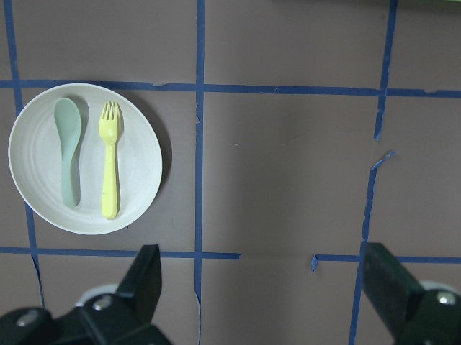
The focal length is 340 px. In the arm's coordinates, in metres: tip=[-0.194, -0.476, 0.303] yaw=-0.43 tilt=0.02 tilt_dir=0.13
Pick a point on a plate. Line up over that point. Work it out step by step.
Plate: pixel (34, 146)
Going straight down, the gripper lands at: (245, 157)
Offset right in the picture: about -0.279 m
Offset up in the picture: about 0.019 m
Picture right, in the arm's axes = (cos(yaw), sin(yaw)) = (cos(-0.43), sin(-0.43)) = (0.909, -0.417)
Picture up, in the arm's axes = (-sin(yaw), cos(yaw)) = (0.417, 0.909)
Move = offset right * picture right + offset up * picture up = -0.279 * (0.909, -0.417) + 0.019 * (0.417, 0.909) = (-0.246, 0.134) m
Goal = tip + move = (-0.194, -0.476) + (-0.246, 0.134) = (-0.440, -0.342) m
Length of the move = sqrt((-0.246)^2 + 0.134^2) = 0.280 m
Lined up before moving (within 0.02 m)? 0.280 >= 0.02, so no
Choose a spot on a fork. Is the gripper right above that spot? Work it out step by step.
Fork: pixel (109, 114)
Going straight down, the gripper lands at: (245, 157)
Offset right in the picture: about -0.172 m
Offset up in the picture: about 0.060 m
Picture right, in the arm's axes = (cos(yaw), sin(yaw)) = (cos(-0.43), sin(-0.43)) = (0.909, -0.417)
Picture up, in the arm's axes = (-sin(yaw), cos(yaw)) = (0.417, 0.909)
Move = offset right * picture right + offset up * picture up = -0.172 * (0.909, -0.417) + 0.060 * (0.417, 0.909) = (-0.131, 0.126) m
Goal = tip + move = (-0.194, -0.476) + (-0.131, 0.126) = (-0.325, -0.350) m
Length of the move = sqrt((-0.131)^2 + 0.126^2) = 0.182 m
Lined up (within 0.02 m)? 0.182 >= 0.02, so no
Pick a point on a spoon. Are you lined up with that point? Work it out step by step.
Spoon: pixel (68, 118)
Going straight down, the gripper lands at: (245, 157)
Offset right in the picture: about -0.225 m
Offset up in the picture: about 0.055 m
Picture right, in the arm's axes = (cos(yaw), sin(yaw)) = (cos(-0.43), sin(-0.43)) = (0.909, -0.417)
Picture up, in the arm's axes = (-sin(yaw), cos(yaw)) = (0.417, 0.909)
Move = offset right * picture right + offset up * picture up = -0.225 * (0.909, -0.417) + 0.055 * (0.417, 0.909) = (-0.182, 0.144) m
Goal = tip + move = (-0.194, -0.476) + (-0.182, 0.144) = (-0.376, -0.332) m
Length of the move = sqrt((-0.182)^2 + 0.144^2) = 0.232 m
Lined up (within 0.02 m)? 0.232 >= 0.02, so no
